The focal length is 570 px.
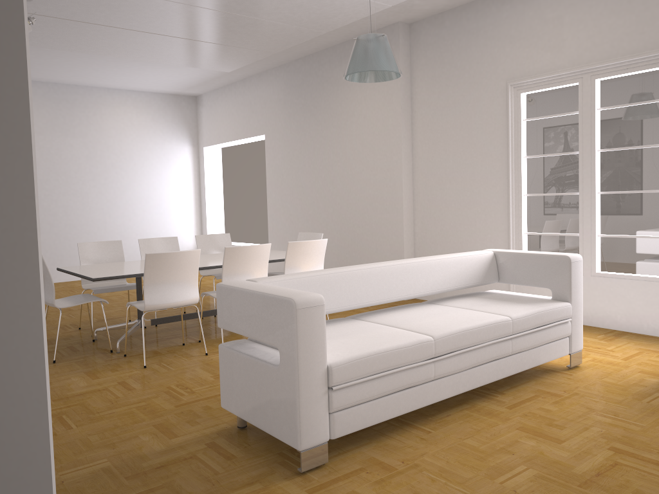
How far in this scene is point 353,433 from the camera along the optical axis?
319 cm

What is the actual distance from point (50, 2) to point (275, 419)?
193 inches

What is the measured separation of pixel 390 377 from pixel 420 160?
4.57 m

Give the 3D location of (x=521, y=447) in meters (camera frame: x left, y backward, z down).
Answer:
(-0.99, -2.94, 1.10)

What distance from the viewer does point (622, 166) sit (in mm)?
5303

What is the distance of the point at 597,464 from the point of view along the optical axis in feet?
8.96

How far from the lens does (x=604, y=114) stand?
5.40m

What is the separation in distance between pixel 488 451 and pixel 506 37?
4683 millimetres

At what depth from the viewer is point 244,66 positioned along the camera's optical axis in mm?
9189

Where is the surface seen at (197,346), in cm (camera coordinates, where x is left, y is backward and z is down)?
(122, -524, 102)

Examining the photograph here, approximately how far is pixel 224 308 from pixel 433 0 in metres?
4.73

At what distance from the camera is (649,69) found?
5.05m

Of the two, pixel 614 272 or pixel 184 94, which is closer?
pixel 614 272

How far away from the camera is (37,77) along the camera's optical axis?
952 centimetres

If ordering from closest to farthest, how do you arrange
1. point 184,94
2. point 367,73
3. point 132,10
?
point 367,73 < point 132,10 < point 184,94

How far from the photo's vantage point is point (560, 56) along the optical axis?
5657 millimetres

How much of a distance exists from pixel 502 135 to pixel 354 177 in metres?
2.32

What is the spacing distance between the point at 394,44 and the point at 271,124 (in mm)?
2990

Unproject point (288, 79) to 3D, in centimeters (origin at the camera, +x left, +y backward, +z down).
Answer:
(65, -903, -246)

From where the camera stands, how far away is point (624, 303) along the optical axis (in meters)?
5.31

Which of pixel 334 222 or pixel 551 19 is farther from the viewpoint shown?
pixel 334 222

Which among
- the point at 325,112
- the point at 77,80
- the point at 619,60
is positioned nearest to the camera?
the point at 619,60

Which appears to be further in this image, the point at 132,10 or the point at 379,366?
the point at 132,10
